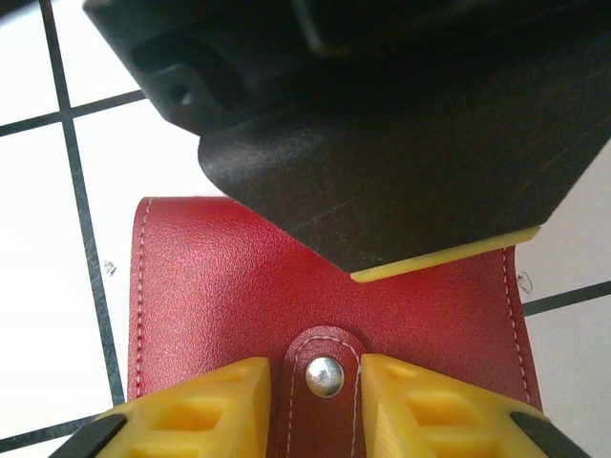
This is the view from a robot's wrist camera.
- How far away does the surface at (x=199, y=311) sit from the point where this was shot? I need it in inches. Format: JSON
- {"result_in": 3.8}
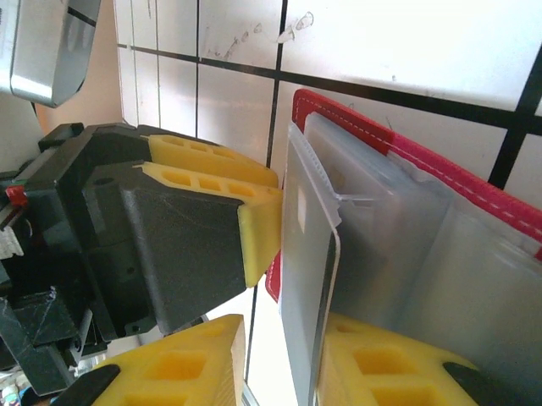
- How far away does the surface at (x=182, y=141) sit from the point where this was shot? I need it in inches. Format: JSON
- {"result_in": 6.2}
